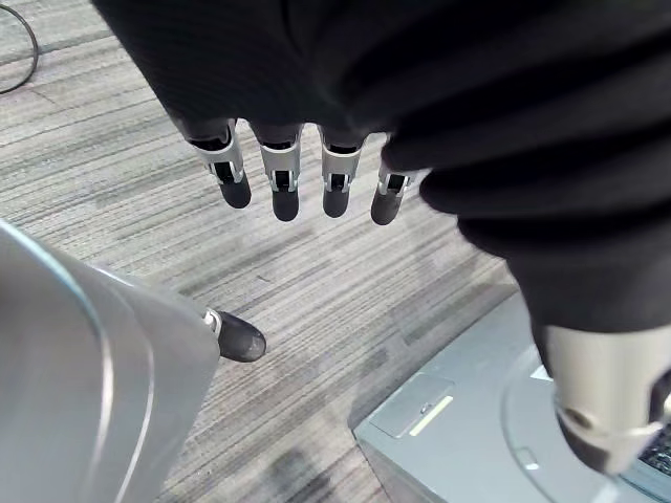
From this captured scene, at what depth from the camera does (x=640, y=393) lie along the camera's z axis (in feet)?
0.294

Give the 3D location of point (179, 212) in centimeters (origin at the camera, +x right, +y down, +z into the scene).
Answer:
(-27.5, -8.2, 52.9)

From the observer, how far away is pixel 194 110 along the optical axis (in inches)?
3.64

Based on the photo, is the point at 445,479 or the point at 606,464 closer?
the point at 606,464

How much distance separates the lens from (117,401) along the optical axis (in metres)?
0.165

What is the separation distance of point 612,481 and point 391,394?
37.3 centimetres

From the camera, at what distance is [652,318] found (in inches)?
2.90

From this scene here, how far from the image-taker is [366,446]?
1.846 ft

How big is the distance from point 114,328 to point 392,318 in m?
0.531

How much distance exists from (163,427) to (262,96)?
0.705 ft

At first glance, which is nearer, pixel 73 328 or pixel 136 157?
pixel 73 328

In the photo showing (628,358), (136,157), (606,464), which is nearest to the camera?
(628,358)

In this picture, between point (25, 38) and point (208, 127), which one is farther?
point (25, 38)

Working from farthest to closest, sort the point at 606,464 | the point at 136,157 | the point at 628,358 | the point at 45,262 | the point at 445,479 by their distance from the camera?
1. the point at 136,157
2. the point at 445,479
3. the point at 45,262
4. the point at 606,464
5. the point at 628,358

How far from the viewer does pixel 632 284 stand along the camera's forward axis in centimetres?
6.9

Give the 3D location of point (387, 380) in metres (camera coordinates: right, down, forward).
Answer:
(0.084, 0.236, 0.627)

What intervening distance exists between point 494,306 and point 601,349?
713 mm

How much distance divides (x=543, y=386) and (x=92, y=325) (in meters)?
0.505

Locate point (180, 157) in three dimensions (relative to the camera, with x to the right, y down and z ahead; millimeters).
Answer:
(-277, -176, 536)

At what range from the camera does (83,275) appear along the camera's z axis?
16.1 cm

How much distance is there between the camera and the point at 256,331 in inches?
21.11

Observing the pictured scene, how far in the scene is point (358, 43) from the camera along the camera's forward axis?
0.191ft

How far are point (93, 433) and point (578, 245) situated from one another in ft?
0.654
